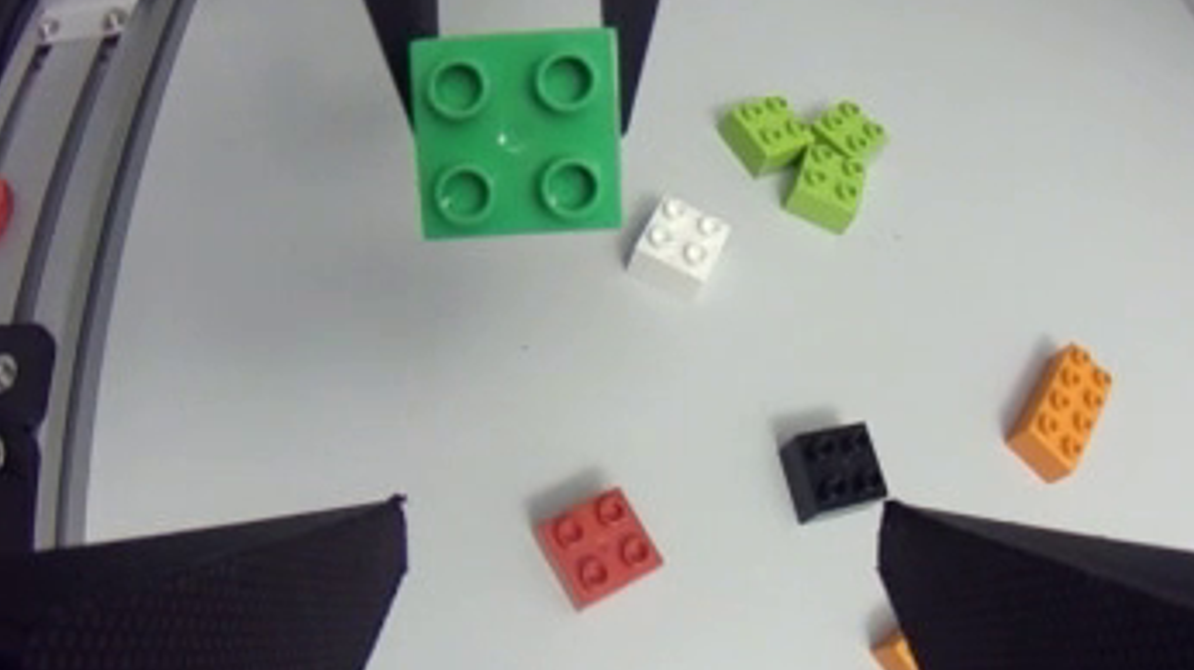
The width of the red brick located at (598, 540) is 1.3 in.
The 3D distance between the small white brick located at (684, 243) and the red brick located at (598, 540) comes to 5.0 in.
A string stretched from the orange brick located at (1061, 412) to the black brick located at (829, 467) would measure 4.9 in.
